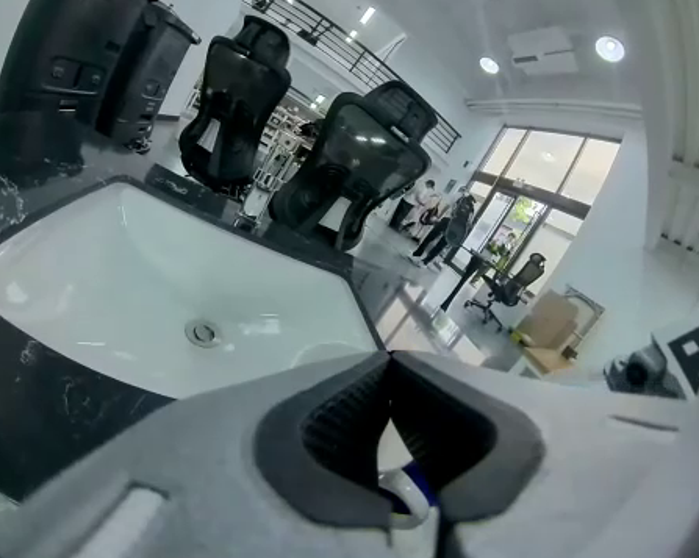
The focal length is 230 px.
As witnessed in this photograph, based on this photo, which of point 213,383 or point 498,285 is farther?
point 498,285

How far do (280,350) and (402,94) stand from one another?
92.7 centimetres

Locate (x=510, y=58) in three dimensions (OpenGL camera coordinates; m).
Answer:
(3.518, 4.958, -3.110)

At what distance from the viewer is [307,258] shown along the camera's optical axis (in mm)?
452

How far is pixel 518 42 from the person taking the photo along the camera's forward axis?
8.489 feet

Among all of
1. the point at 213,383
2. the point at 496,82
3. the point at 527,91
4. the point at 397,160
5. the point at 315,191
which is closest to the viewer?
the point at 213,383

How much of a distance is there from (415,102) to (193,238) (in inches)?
34.45

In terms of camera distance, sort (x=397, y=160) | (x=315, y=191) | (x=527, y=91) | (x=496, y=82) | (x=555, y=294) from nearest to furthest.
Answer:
1. (x=397, y=160)
2. (x=315, y=191)
3. (x=555, y=294)
4. (x=527, y=91)
5. (x=496, y=82)

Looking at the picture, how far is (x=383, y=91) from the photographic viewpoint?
71.0cm

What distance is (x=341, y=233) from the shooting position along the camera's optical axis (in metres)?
1.08

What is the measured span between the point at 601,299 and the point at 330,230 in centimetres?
416.2

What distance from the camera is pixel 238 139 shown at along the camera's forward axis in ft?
3.36

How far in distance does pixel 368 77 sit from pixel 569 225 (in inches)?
227.31

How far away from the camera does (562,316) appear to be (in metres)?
2.87

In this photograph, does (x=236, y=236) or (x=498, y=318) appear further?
(x=498, y=318)

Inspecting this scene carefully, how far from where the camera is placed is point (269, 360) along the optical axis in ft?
1.22

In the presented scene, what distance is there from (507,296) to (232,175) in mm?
3355

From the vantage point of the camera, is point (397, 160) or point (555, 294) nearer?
point (397, 160)

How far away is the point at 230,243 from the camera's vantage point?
1.261 feet

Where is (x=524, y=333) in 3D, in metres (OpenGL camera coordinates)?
(2.863, -1.028, -3.301)

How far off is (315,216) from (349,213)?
0.511 ft

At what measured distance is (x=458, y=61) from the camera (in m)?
4.05

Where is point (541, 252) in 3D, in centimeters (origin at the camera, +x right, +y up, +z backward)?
(380.1, 41.1, -373.6)
